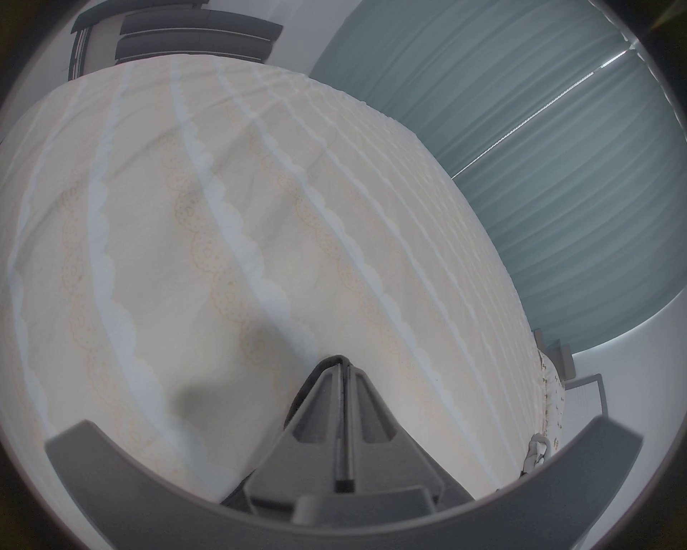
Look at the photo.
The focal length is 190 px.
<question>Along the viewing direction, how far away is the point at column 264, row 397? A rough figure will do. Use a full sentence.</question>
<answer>The distance from the camera to the point at column 264, row 397 is 8 cm.</answer>
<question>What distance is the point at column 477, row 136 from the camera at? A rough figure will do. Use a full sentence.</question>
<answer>The point at column 477, row 136 appears at a camera distance of 81 cm.</answer>
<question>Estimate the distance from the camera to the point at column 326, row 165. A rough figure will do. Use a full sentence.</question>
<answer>The camera depth at the point at column 326, row 165 is 18 cm.</answer>
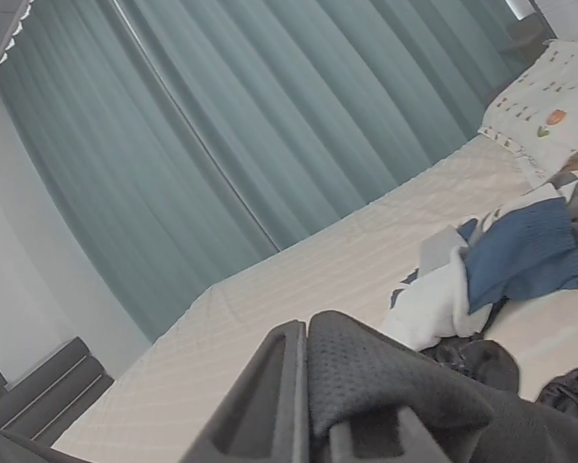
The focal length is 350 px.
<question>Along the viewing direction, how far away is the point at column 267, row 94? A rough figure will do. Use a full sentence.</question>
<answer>The distance from the camera to the point at column 267, row 94 is 168 cm.</answer>
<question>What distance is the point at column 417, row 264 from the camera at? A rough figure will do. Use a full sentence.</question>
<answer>The point at column 417, row 264 appears at a camera distance of 75 cm.</answer>
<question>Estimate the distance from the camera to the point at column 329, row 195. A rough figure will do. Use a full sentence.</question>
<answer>The camera depth at the point at column 329, row 195 is 183 cm.</answer>
